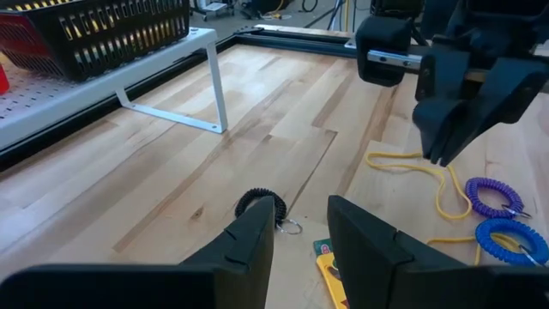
Question: If the hand keeps moving straight where it points, how far until the fingertips are level with the purple coil? Say it as you would aloud.
Answer: sixteen centimetres

Question: how far are the fingertips from the white rack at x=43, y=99? Say it as you would aloud.
Answer: twenty centimetres

Question: The purple coil: left or right of the hand?
Answer: right

